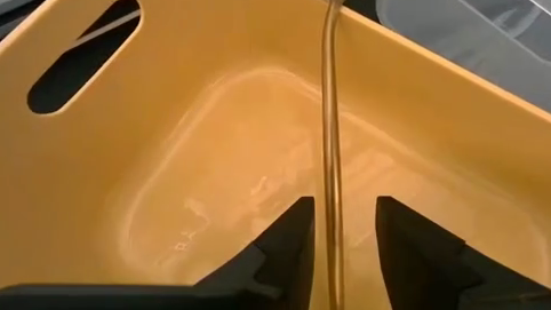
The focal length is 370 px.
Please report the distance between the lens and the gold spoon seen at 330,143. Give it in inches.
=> Roughly 6.4in
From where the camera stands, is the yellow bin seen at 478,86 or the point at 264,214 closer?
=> The yellow bin seen at 478,86
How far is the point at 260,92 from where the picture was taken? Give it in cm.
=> Roughly 17.5cm
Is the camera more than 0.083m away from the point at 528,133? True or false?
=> True
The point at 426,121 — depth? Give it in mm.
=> Roughly 152mm
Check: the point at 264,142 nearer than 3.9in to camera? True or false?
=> False
